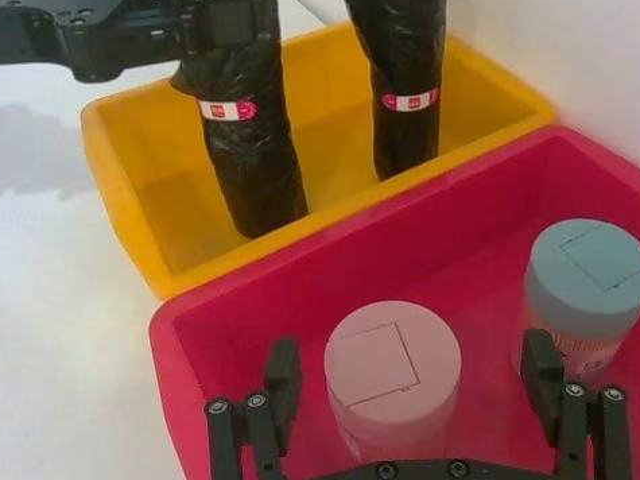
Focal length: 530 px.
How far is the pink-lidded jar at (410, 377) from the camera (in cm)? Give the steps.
True size: about 4.5 cm
Edges: (327, 384), (460, 373)
Apparent size = sqrt((460 - 327)^2 + (384 - 373)^2) = 133 px
Depth = focal length * true size / apparent size = 530 * 4.5 / 133 = 17.9 cm
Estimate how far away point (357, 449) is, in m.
0.193
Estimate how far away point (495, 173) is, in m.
0.278
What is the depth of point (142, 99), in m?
0.332
